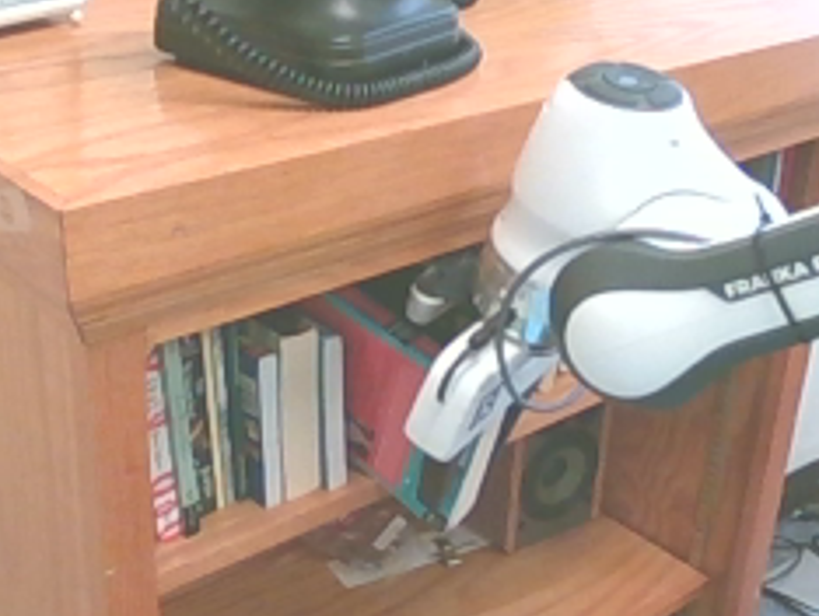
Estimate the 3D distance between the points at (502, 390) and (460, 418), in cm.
5.0
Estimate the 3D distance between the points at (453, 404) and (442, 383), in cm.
1.8
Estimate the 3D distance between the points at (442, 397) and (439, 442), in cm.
3.3
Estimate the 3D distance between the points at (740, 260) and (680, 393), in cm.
8.7
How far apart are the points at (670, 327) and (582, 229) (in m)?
0.12
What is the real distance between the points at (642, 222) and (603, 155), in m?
0.05
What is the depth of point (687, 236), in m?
0.77
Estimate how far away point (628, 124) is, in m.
0.80
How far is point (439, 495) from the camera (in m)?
1.02
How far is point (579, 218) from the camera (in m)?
0.84
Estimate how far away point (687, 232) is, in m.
0.78
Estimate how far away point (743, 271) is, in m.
0.71
